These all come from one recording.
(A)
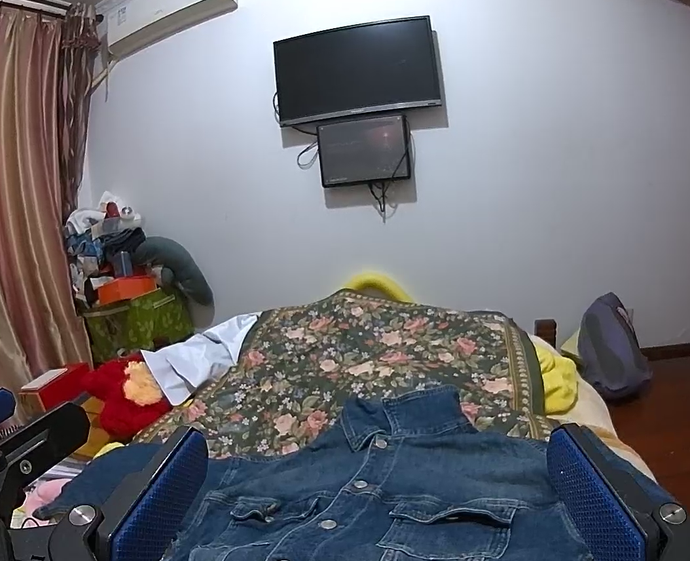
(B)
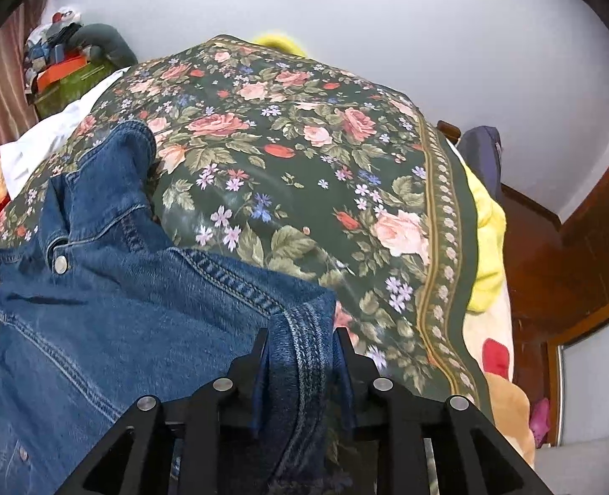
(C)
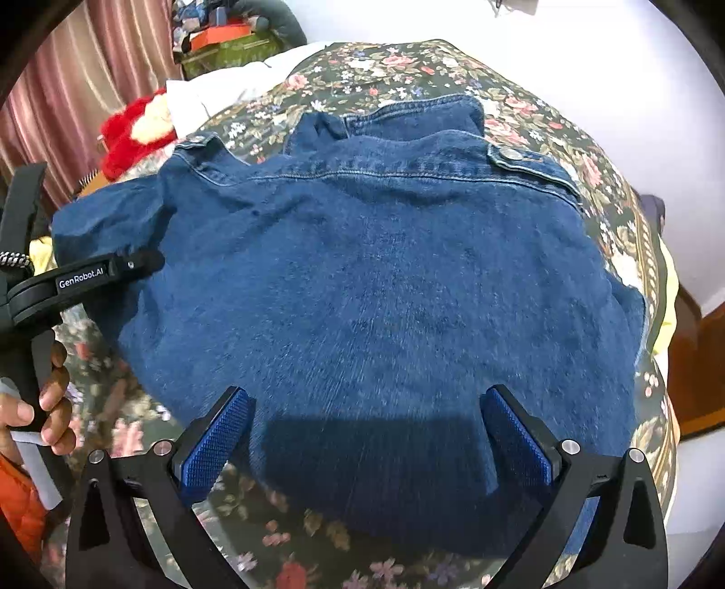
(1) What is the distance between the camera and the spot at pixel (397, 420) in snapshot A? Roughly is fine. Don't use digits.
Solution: fifty-nine centimetres
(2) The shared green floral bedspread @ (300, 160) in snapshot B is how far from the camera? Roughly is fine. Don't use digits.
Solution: twenty-three centimetres
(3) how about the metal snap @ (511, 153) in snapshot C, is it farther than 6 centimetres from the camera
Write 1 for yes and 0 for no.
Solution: 1
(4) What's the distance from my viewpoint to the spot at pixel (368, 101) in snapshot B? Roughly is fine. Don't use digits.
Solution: thirty-five centimetres
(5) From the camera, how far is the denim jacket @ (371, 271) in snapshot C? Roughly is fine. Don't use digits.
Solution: fifteen centimetres
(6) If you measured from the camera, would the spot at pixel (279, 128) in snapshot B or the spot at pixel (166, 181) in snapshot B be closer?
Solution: the spot at pixel (166, 181) in snapshot B
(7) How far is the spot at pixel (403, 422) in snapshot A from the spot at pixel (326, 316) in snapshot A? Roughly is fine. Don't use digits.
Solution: fifty-eight centimetres
